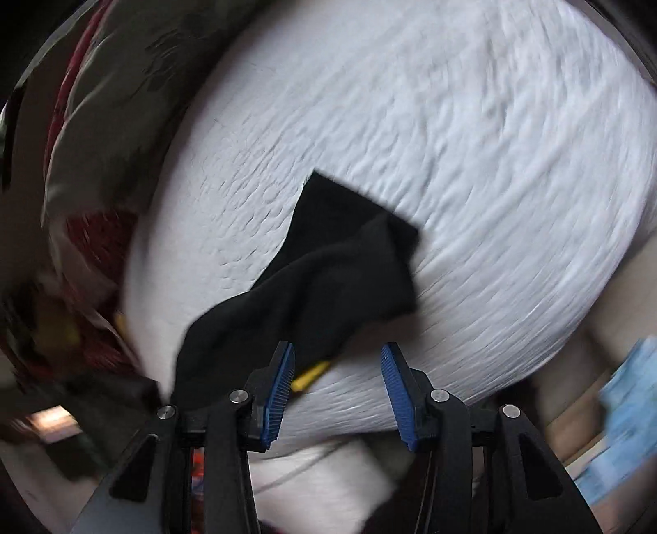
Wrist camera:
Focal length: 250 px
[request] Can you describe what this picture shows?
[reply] A gripper with two blue-tipped jaws is near a dark piece of cloth on a rounded white quilted surface, with patterned fabric to the left and a light blue item to the right.
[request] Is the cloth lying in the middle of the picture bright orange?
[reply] No, the cloth in the middle is black.
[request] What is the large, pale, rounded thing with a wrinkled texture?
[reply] It looks like a padded cushion or seat with a quilted white cover.
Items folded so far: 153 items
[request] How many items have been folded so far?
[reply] So far, 153 items have been folded.
[request] How far would I have to move to get from the spot located at (309,376) to the spot located at (329,267) in a straight line?
[reply] 4.5 inches
